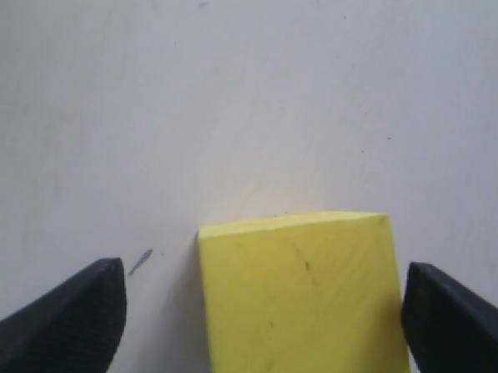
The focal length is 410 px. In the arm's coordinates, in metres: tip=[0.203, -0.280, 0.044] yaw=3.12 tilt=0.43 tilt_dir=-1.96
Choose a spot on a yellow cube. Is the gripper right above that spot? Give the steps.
Yellow cube: pixel (303, 291)
Spot straight below the gripper: (271, 291)
Gap right in the image ≈ 0.009 m
Gap up in the image ≈ 0.000 m
Image right, in the arm's axes = (cos(yaw), sin(yaw)) = (cos(3.12), sin(3.12)) = (-1.000, 0.022)
Image up, in the arm's axes = (-sin(yaw), cos(yaw)) = (-0.022, -1.000)
Move = gap right × image right + gap up × image up = 0.009 × (-1.000, 0.022) + 0.000 × (-0.022, -1.000) = (-0.009, 0.000) m
Goal = tip + move = (0.203, -0.280) + (-0.009, 0.000) = (0.194, -0.280) m
Distance to move = √((-0.009)² + 0.000²) = 0.009 m
Lined up (within 0.02 m)? 0.009 < 0.02, so yes
